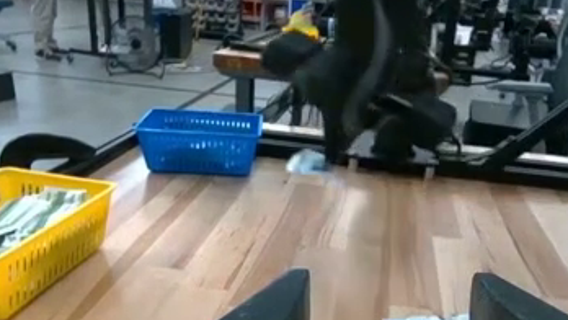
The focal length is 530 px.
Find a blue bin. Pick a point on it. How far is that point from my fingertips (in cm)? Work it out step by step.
Where the fingertips would meet: at (399, 306), depth ≈ 11.0 cm
Blue bin: at (201, 142), depth ≈ 65.9 cm
Ahead = object depth - fingertip depth = 65.9 - 11.0 = 54.9 cm
Right of the fingertips ≈ -19.6 cm
Down from the fingertips ≈ -10.7 cm
Distance = √(ahead² + right² + down²) = √(54.9² + (-19.6)² + (-10.7)²) = 59.3 cm
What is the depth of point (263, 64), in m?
0.499
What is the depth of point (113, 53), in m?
4.112
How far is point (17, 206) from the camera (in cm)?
45.0
